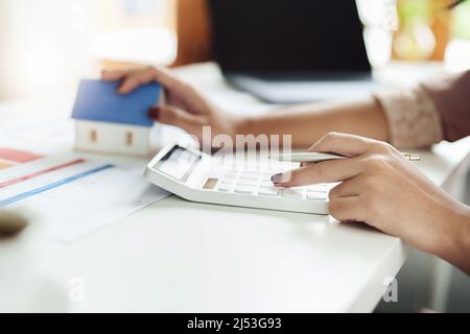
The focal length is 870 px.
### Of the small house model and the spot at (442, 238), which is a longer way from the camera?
Comparing the small house model with the spot at (442, 238), the object at greater depth is the small house model.

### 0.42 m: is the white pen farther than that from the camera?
yes

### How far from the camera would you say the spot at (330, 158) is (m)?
The spot at (330, 158) appears at a camera distance of 0.773 m.

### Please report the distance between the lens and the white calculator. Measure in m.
The range from the camera to the white calculator is 0.809 m.

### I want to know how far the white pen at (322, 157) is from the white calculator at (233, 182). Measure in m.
A string stretched from the white pen at (322, 157) to the white calculator at (233, 182) would measure 0.089 m.

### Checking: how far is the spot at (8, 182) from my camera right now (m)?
The camera sees the spot at (8, 182) at a depth of 0.809 m.

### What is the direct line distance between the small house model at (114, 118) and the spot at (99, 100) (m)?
The segment joining the small house model at (114, 118) and the spot at (99, 100) has a length of 0.025 m.

